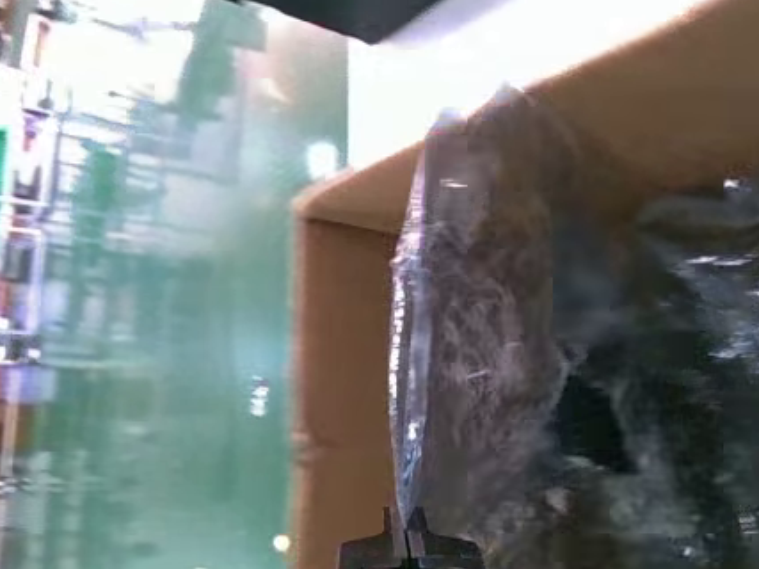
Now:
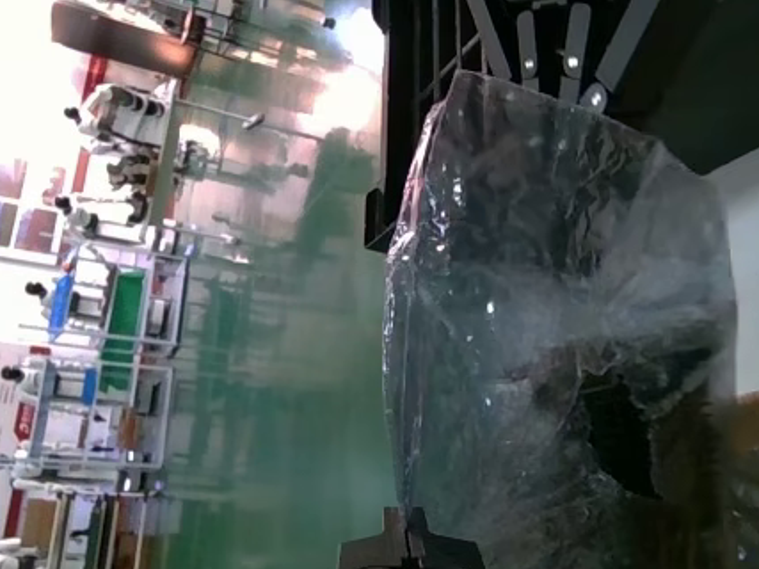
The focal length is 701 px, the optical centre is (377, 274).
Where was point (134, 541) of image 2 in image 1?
[5, 408]
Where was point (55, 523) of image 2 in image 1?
out of view
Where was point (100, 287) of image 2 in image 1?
out of view
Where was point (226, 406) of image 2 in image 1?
[104, 273]
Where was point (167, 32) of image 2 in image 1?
out of view
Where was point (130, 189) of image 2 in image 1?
out of view
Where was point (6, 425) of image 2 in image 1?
out of view
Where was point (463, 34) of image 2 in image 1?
out of view
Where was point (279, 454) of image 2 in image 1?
[156, 318]
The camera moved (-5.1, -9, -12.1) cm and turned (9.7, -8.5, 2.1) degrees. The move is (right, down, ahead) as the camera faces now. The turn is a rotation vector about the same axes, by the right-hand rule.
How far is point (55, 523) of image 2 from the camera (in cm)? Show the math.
Same point in image 1: out of view, so can't triangulate
Estimated depth ~ 573.2 cm
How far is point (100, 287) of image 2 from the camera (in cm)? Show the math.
Same point in image 1: out of view, so can't triangulate
Estimated depth ~ 624.4 cm
